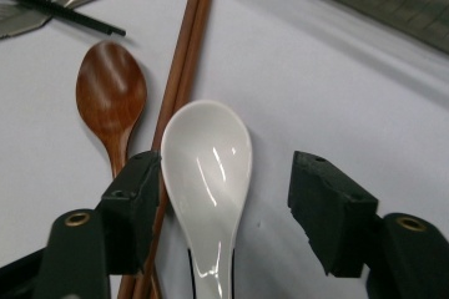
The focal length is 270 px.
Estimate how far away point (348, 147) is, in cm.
13.2
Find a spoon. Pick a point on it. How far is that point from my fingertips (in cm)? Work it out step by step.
Where the fingertips would meet: pixel (219, 165), depth ≈ 11.2 cm
Spoon: pixel (206, 142), depth ≈ 12.8 cm
Forward = object depth - fingertip depth = 12.8 - 11.2 = 1.6 cm
Right of the fingertips ≈ -0.5 cm
Down from the fingertips ≈ -1.0 cm
Straight-line distance = sqrt(forward^2 + right^2 + down^2) = sqrt(1.6^2 + (-0.5)^2 + (-1.0)^2) = 2.0 cm
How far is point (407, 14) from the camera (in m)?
0.150
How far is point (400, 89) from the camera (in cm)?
14.3
